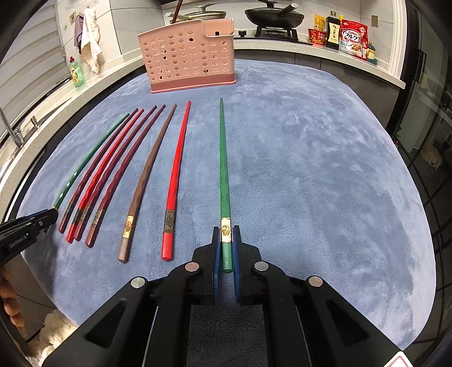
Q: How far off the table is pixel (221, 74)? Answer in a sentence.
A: It's 2 centimeters up.
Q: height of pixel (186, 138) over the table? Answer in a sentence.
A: Its height is 0 centimeters.
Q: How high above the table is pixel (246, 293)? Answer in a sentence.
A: Its height is 5 centimeters.
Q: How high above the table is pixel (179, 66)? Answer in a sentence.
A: Its height is 5 centimeters.
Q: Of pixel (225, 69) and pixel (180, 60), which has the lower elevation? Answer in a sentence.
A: It's pixel (225, 69).
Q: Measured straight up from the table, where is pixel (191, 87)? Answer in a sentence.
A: Its height is 0 centimeters.
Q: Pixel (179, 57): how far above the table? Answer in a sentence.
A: Its height is 7 centimeters.
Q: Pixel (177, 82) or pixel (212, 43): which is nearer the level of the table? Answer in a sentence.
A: Pixel (177, 82) is lower.
